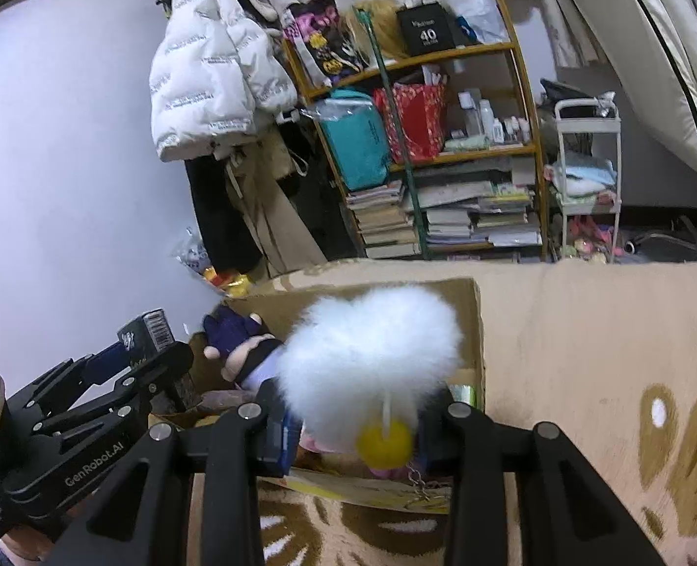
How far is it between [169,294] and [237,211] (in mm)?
449

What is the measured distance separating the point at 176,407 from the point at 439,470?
15.1 centimetres

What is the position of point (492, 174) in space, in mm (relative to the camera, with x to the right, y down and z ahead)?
(484, -362, 891)

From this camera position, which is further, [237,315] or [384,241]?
[384,241]

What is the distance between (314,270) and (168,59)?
74.6cm

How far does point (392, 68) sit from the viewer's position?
0.721m

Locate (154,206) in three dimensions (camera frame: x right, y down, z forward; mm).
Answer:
(-758, -293, 983)

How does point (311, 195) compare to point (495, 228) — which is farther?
point (311, 195)

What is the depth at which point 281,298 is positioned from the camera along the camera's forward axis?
269 mm

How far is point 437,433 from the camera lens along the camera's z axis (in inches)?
2.93

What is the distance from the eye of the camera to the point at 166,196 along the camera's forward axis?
3.340 feet

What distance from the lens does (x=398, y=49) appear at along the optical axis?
723mm

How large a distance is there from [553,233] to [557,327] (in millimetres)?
822

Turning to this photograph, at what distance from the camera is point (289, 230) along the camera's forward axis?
1.085 m

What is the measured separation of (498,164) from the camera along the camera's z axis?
33.46 inches

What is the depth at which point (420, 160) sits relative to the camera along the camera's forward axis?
34.12 inches

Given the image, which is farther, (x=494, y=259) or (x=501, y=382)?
(x=494, y=259)

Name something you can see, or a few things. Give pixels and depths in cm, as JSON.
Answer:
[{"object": "patterned blanket", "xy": [599, 343], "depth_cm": 22.2}, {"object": "fluffy white plush", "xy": [368, 343], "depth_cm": 8.6}]
